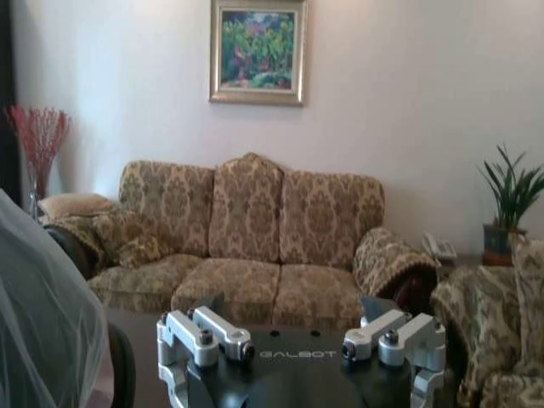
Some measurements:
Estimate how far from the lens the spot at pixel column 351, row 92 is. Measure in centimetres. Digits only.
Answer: 228.4
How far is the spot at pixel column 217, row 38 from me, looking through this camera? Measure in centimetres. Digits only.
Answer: 231.0
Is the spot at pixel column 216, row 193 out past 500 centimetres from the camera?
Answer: no
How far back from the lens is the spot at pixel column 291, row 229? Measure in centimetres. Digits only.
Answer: 204.6
